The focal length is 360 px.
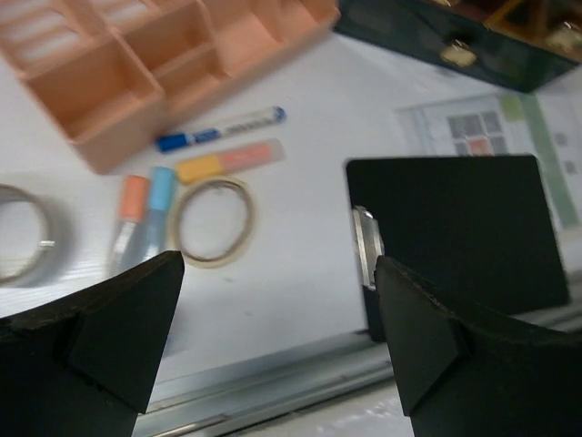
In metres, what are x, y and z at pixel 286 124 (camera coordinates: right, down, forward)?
(-0.005, -0.114, 0.416)

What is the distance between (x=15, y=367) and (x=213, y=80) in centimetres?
36.1

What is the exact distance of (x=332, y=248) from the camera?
408 mm

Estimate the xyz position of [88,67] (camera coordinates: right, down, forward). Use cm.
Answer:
(-17.2, -13.1, 30.0)

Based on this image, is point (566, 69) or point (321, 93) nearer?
point (321, 93)

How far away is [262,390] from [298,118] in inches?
11.91

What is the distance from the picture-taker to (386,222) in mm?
431

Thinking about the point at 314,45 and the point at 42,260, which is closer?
the point at 42,260

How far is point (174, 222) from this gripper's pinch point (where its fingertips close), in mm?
229

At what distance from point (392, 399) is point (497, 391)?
37.9cm

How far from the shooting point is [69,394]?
0.251ft

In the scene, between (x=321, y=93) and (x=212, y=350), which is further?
(x=321, y=93)

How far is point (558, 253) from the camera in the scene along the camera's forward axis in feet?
1.634

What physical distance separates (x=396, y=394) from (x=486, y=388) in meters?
0.377

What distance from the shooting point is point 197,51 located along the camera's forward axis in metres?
0.336

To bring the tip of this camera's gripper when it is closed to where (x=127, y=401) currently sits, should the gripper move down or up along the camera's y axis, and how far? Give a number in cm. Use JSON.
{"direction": "down", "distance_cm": 3.6}

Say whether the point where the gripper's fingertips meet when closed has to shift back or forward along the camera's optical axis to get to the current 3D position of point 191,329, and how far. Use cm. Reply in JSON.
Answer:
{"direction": "forward", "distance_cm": 20.2}

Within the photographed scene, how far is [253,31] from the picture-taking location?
39.7 cm

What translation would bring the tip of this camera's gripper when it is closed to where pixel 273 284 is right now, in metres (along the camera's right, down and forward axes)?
(-0.013, 0.050, 0.233)

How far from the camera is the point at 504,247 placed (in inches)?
18.60

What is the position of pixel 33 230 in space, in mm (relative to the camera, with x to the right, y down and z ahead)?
(-238, 8, 326)

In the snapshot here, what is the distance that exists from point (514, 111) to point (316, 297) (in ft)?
1.348

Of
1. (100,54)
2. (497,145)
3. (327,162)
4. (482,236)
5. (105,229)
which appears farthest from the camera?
(497,145)

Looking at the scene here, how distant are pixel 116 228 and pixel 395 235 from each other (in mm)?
306

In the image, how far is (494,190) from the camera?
485 millimetres

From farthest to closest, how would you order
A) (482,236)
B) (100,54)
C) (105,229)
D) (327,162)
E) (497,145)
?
(497,145)
(482,236)
(327,162)
(105,229)
(100,54)

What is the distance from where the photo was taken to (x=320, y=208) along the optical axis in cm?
41.1
